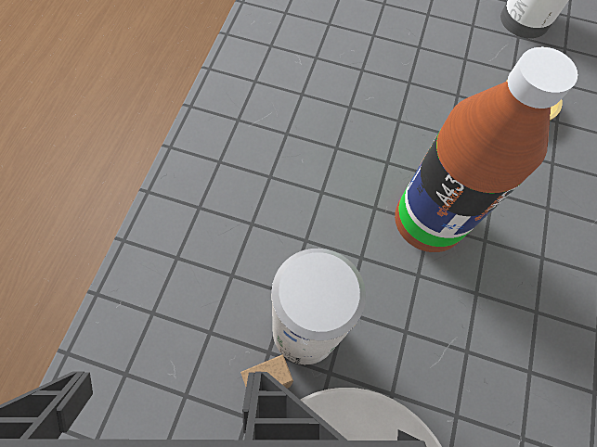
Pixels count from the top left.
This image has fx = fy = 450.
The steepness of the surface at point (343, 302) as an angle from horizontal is 0 degrees.
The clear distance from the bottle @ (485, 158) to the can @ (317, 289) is 0.097 meters.
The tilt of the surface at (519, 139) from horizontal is 64 degrees.
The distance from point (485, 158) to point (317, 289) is 0.130 meters.
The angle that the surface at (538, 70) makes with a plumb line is 90 degrees.
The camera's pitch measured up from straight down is 23 degrees.
